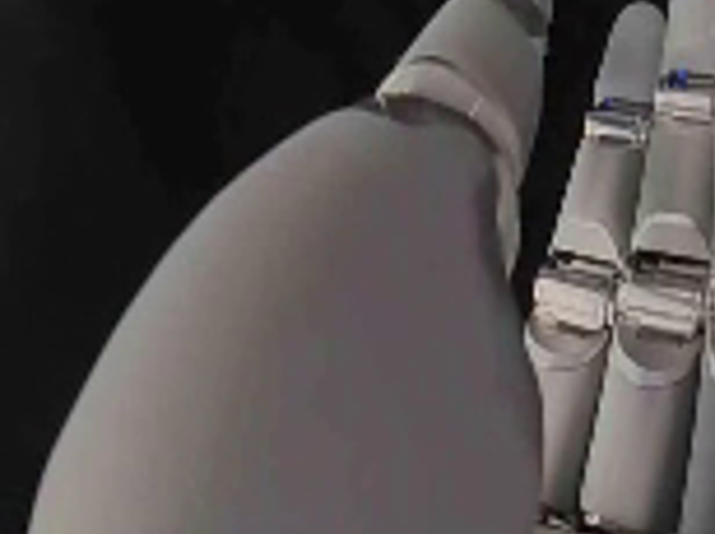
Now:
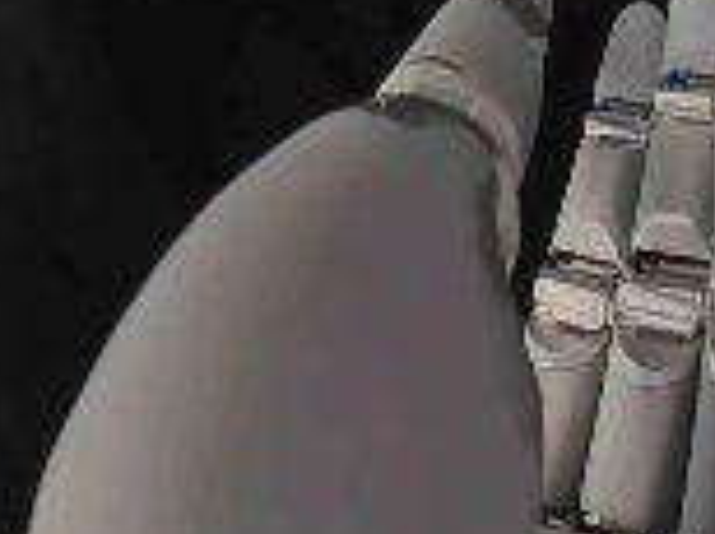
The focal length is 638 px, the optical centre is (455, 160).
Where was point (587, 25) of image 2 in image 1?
[587, 24]
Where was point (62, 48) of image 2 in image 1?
[66, 45]
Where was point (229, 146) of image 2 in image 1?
[233, 143]
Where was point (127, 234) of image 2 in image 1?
[131, 231]
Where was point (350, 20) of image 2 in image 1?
[354, 19]
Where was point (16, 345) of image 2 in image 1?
[19, 341]
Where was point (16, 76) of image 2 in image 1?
[20, 73]
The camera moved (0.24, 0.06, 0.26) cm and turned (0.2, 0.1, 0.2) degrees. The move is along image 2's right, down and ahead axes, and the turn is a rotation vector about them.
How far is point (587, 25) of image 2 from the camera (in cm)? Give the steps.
In image 1: (587, 24)
Lens distortion: too large to triangulate
Depth: about 61.5 cm
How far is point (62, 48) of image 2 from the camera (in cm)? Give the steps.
In image 1: (66, 45)
Lens distortion: too large to triangulate
Depth: about 65.8 cm
